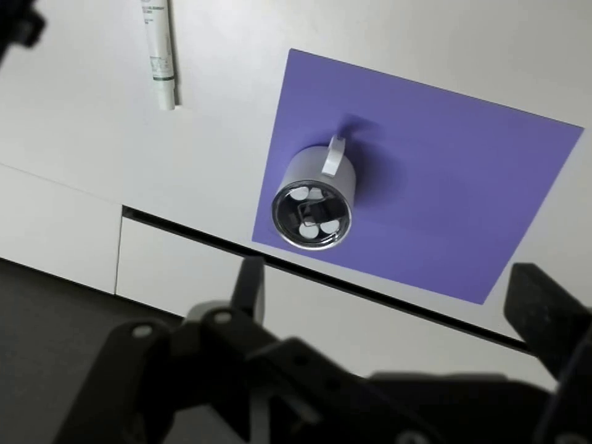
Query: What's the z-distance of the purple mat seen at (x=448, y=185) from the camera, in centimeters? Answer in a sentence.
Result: Relative to the camera, the purple mat seen at (x=448, y=185) sits at a depth of 53 cm.
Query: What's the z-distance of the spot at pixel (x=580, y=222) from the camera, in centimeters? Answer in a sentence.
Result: Relative to the camera, the spot at pixel (x=580, y=222) sits at a depth of 53 cm.
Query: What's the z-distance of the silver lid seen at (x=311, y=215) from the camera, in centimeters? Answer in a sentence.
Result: Relative to the camera, the silver lid seen at (x=311, y=215) sits at a depth of 48 cm.
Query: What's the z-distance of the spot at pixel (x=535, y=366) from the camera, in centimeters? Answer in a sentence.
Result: Relative to the camera, the spot at pixel (x=535, y=366) sits at a depth of 65 cm.
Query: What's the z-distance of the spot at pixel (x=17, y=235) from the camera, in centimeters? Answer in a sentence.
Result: Relative to the camera, the spot at pixel (x=17, y=235) sits at a depth of 69 cm.
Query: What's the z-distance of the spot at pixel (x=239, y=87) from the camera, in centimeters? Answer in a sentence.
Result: Relative to the camera, the spot at pixel (x=239, y=87) sits at a depth of 51 cm.
